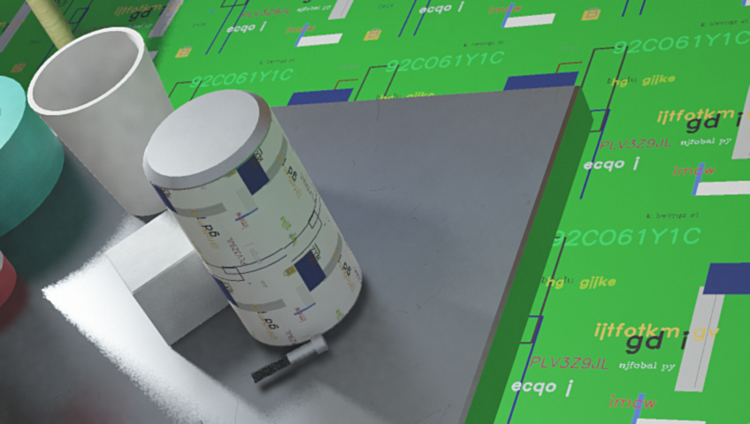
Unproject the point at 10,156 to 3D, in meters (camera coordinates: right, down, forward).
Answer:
(-0.219, -0.033, 0.930)

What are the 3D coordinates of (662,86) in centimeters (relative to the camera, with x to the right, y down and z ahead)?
(35.0, -15.3, 188.3)

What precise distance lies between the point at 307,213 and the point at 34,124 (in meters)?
0.283

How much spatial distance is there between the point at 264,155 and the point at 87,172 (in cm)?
28.1

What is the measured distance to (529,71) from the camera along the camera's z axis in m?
2.002

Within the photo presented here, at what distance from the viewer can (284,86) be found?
218.9cm

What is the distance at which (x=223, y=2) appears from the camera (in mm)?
2415

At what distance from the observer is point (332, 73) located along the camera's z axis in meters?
2.165

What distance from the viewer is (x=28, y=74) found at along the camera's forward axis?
2484 millimetres

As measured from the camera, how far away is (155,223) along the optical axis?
32.31 inches

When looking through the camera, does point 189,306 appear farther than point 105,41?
No

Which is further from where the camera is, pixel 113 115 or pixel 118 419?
pixel 113 115

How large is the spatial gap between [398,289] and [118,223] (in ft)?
0.688

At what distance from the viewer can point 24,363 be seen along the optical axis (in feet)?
2.789

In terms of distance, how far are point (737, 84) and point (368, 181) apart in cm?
108.5

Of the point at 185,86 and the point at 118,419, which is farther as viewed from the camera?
the point at 185,86

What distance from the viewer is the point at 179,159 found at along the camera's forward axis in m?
0.713

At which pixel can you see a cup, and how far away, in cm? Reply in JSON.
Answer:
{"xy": [110, 117], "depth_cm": 84.5}

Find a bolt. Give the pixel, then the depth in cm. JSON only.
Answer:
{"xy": [292, 358], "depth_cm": 76.3}
